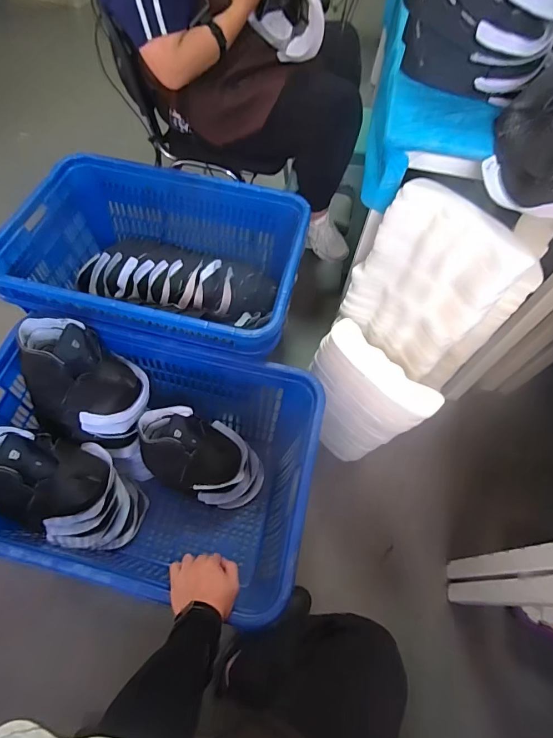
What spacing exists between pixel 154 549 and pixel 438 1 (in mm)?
1360

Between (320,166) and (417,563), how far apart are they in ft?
4.037

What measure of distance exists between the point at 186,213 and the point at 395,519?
1129 millimetres

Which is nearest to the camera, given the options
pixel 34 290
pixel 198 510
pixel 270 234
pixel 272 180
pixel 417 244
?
pixel 417 244

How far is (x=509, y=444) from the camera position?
4.111 feet

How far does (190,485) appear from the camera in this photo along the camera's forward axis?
1009 millimetres

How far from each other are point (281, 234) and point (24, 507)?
0.981 m

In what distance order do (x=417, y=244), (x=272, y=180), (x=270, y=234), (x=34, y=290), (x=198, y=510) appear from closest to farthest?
(x=417, y=244), (x=34, y=290), (x=198, y=510), (x=270, y=234), (x=272, y=180)

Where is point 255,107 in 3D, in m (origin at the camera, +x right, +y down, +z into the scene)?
(-0.062, -0.735, 1.105)

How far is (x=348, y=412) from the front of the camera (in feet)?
3.237

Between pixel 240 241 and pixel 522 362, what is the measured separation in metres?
0.943

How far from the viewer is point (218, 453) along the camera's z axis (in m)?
1.025

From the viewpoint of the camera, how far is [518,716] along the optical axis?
38.57 inches

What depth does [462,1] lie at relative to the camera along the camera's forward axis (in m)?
0.728

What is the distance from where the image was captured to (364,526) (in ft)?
3.808

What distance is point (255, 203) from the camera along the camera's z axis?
3.835 ft

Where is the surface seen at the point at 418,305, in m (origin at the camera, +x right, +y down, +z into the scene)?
(0.321, -0.145, 0.917)

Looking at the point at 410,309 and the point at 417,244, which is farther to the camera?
the point at 410,309

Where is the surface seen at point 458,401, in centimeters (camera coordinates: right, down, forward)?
(59.1, 10.7, 132.2)

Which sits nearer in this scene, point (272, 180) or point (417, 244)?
point (417, 244)

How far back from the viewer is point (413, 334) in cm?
98.5

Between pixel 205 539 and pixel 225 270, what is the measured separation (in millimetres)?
781

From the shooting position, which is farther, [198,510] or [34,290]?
[198,510]
